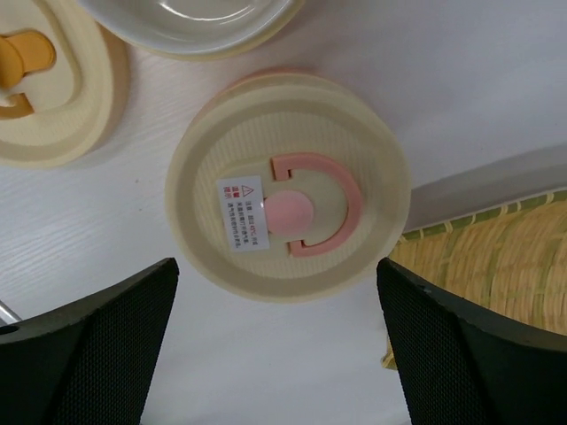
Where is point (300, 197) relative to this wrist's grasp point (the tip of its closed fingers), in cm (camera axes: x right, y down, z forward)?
(1.2, -2.8, 1.1)

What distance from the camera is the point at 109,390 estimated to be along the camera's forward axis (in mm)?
89

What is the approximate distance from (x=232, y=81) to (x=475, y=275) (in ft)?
0.724

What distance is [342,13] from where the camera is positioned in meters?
0.179

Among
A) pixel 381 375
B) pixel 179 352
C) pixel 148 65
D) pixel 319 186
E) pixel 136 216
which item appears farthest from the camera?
pixel 381 375

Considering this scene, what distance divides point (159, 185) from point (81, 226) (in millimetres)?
66

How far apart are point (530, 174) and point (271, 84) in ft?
0.640

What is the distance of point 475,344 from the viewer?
0.074 metres

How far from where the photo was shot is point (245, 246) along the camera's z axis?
0.172m

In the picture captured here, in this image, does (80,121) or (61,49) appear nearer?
(61,49)

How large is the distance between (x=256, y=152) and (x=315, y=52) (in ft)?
0.247

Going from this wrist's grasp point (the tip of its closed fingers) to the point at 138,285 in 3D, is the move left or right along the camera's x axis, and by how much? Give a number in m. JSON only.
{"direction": "left", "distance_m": 0.041}

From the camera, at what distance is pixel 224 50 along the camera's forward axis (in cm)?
13.7

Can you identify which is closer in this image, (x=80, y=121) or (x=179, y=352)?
(x=80, y=121)

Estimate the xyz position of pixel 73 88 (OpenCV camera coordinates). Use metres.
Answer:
(-0.109, -0.066, 0.178)

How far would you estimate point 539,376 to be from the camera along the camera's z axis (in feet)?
0.183

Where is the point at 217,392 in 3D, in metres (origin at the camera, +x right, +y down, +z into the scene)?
(-0.065, 0.174, 0.338)

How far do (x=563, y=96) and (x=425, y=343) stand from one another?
0.198m

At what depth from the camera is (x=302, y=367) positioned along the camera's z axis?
323 mm

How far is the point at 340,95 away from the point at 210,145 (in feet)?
0.193

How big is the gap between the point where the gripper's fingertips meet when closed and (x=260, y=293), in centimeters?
4.6

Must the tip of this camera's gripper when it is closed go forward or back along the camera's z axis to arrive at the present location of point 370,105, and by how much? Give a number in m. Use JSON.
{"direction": "forward", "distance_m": 0.055}

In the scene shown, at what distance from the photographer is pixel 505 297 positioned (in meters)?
0.275

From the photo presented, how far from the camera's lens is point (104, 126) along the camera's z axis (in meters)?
0.186

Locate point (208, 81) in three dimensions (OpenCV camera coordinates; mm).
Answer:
(-42, -75, 193)

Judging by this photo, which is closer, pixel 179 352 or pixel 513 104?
pixel 513 104

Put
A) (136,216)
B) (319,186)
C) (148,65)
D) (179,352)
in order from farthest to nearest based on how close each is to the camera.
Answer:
(179,352)
(136,216)
(148,65)
(319,186)
